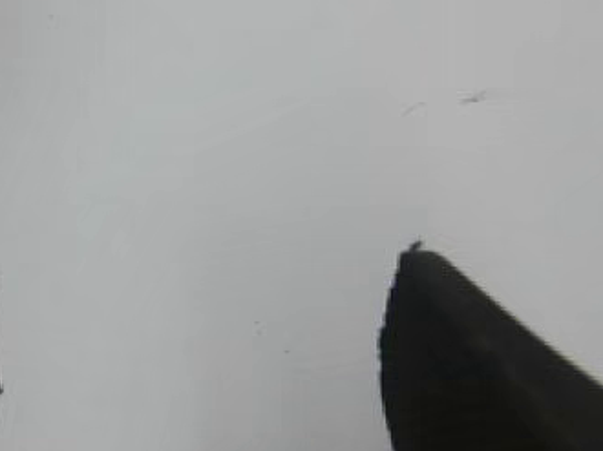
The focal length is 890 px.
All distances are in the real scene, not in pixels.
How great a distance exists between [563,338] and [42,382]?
184mm

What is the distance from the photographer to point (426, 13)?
1.332ft

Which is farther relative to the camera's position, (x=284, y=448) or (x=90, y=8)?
(x=90, y=8)

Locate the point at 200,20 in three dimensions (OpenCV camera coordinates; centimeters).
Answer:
(-4.7, -9.5, 41.0)

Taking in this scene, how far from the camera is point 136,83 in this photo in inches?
15.47

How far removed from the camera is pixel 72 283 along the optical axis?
0.345 m

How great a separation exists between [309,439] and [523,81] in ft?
0.576

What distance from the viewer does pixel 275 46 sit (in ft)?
1.315

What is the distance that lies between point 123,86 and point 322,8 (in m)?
0.099

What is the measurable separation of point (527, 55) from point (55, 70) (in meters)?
0.208

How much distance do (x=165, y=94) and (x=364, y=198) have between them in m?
0.101

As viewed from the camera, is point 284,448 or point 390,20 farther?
point 390,20

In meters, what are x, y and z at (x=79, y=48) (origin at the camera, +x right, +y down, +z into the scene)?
(-0.103, -0.082, 0.404)

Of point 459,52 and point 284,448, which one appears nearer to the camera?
point 284,448

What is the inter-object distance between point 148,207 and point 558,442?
0.963ft

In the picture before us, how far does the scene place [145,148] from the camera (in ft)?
1.232

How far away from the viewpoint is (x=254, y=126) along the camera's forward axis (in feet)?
1.244

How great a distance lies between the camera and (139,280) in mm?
346

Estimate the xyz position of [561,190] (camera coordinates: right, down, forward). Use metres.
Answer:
(0.099, -0.014, 0.358)

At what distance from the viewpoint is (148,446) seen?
31.4 cm

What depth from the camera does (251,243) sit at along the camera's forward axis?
0.352m
